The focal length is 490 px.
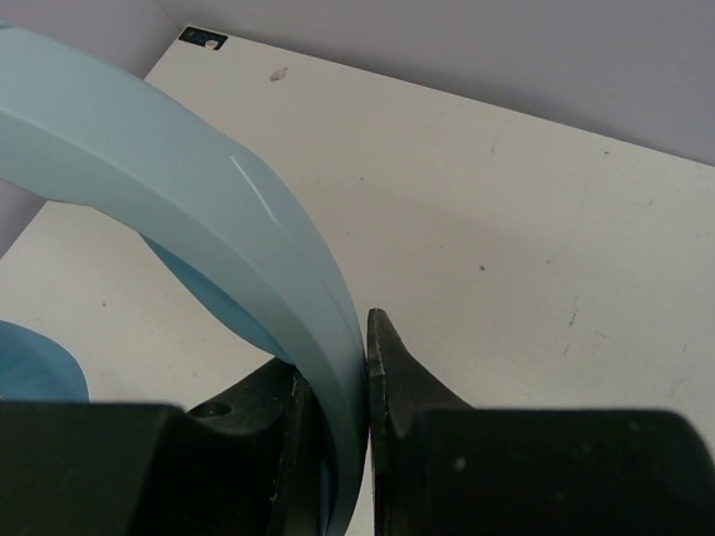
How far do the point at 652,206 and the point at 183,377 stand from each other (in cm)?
59.4

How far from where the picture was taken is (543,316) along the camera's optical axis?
1.711 ft

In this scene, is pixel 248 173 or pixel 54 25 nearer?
pixel 248 173

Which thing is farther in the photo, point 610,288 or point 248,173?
point 610,288

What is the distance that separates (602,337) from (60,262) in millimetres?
775

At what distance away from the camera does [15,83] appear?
0.213 ft

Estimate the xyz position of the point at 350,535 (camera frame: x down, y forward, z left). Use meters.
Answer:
(0.270, 0.495, 0.007)

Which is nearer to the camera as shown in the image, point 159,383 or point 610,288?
point 610,288

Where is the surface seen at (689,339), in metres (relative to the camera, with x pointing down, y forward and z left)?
(0.071, 0.470, -0.328)

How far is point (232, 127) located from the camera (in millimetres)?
782

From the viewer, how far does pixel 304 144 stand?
723 mm

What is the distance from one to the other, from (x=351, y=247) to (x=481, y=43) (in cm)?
29.3

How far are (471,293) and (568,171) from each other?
0.19 metres

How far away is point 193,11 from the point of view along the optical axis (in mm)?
883

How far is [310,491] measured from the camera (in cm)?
9.2

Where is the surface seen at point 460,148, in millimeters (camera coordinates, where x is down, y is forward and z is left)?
(-156, 638, -136)

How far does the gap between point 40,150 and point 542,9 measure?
54.8 cm

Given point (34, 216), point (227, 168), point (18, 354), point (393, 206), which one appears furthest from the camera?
point (34, 216)

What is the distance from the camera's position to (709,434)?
0.43 metres

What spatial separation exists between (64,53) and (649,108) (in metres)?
0.59

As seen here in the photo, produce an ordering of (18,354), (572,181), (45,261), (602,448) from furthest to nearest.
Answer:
(45,261) > (572,181) > (18,354) > (602,448)

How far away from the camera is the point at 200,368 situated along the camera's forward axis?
626 mm

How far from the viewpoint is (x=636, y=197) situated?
0.54 m
